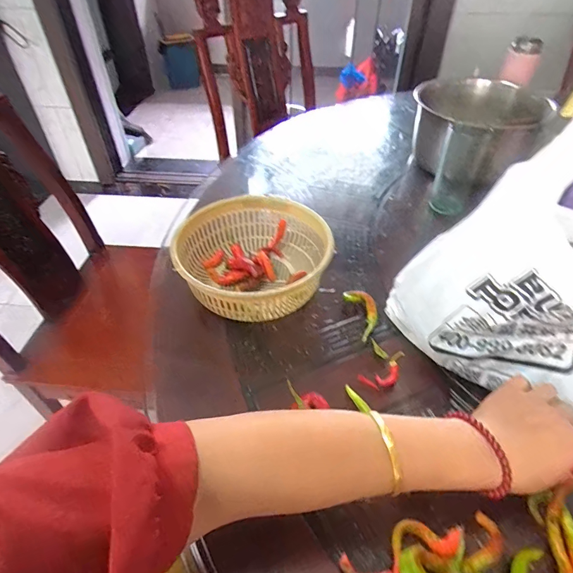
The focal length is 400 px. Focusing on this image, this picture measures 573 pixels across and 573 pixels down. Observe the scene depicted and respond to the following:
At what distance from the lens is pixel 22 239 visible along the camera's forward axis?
0.962 metres

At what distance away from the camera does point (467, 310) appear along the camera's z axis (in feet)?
1.256

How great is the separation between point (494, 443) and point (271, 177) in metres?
0.628

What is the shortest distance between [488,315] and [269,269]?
27.4 cm

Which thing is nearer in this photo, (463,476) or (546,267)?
(463,476)

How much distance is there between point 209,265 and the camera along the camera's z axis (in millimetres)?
555

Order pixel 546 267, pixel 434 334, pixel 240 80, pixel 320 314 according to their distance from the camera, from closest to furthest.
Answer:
pixel 546 267
pixel 434 334
pixel 320 314
pixel 240 80

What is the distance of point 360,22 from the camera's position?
2.061 metres

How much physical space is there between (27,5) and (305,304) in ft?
6.038

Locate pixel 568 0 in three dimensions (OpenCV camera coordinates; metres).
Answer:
(1.119, -1.136, 1.602)

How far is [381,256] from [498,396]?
28.2 centimetres

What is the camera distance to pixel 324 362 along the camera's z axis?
1.510 feet

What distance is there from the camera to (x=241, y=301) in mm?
443

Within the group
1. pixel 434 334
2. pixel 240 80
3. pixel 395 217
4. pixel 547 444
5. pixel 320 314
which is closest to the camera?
pixel 547 444

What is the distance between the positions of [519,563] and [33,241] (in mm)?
1092

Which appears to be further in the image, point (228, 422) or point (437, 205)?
point (437, 205)

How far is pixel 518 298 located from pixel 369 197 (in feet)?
1.249

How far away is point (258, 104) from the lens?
159.5 centimetres

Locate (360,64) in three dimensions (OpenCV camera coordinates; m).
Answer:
(0.407, -1.214, 2.195)

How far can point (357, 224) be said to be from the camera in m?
0.643

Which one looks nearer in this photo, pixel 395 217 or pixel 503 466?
pixel 503 466

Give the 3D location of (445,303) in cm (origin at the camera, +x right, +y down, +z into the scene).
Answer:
(15.5, 1.7, 39.0)

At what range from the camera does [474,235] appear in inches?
14.77
